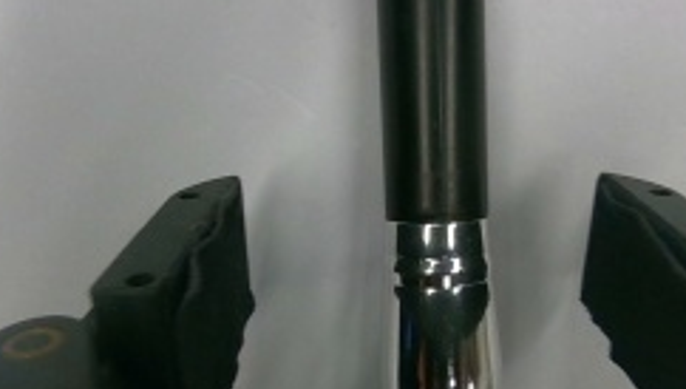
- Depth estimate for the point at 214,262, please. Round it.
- Somewhere near 3 inches.
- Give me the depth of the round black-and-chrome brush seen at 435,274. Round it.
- Maybe 4 inches.
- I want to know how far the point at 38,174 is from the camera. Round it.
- Somewhere near 4 inches.
